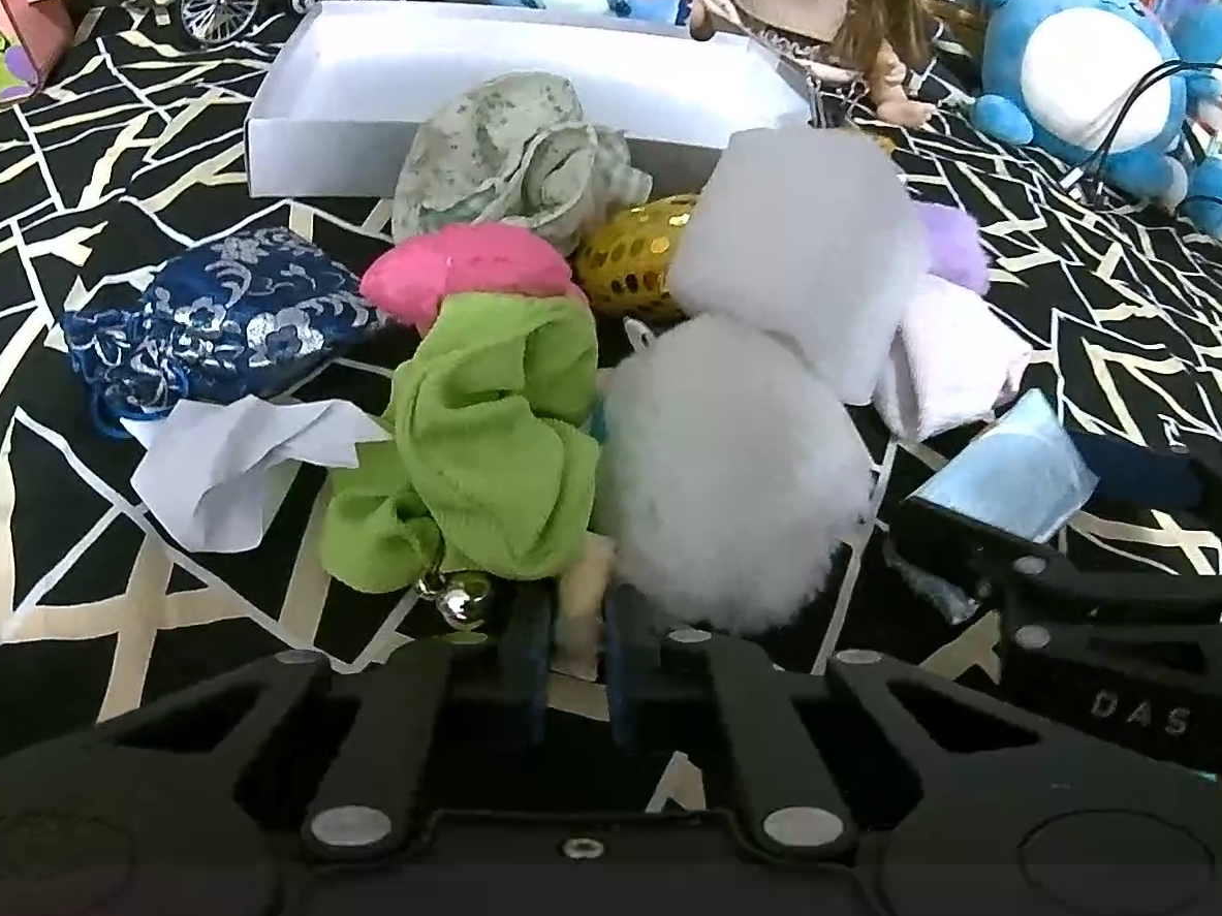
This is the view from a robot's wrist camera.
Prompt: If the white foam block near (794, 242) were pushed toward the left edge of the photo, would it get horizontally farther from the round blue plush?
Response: Yes

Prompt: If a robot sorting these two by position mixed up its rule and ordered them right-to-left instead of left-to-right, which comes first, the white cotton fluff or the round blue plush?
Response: The round blue plush

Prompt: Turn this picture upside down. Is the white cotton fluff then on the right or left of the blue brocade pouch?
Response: Left

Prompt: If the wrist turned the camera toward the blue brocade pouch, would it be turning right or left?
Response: Left

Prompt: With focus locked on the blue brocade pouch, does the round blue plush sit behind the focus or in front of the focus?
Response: Behind the focus

